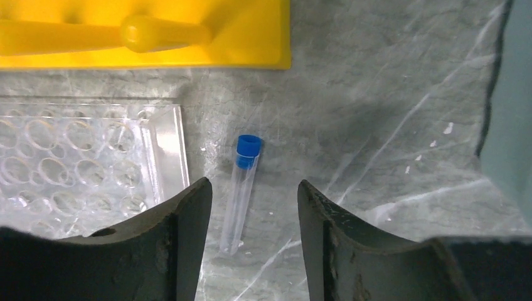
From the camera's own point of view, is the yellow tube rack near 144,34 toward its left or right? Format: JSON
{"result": "left"}
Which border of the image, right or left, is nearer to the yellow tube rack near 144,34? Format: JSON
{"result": "left"}
